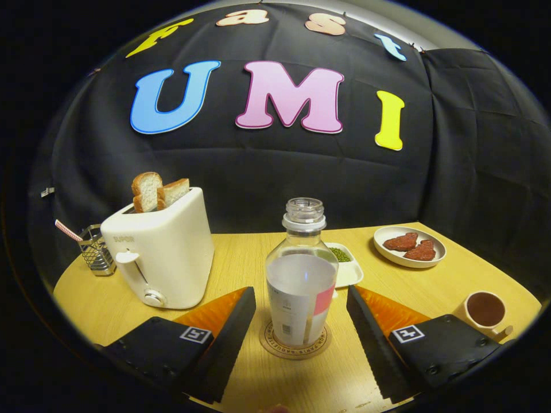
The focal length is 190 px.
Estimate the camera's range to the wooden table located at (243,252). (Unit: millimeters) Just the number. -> 404
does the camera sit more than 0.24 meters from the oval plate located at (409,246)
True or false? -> true
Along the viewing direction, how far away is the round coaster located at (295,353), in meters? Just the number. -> 0.15
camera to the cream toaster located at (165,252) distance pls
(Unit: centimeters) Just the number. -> 18
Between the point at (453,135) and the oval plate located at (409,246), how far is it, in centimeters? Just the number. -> 87
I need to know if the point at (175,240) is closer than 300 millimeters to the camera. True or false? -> true
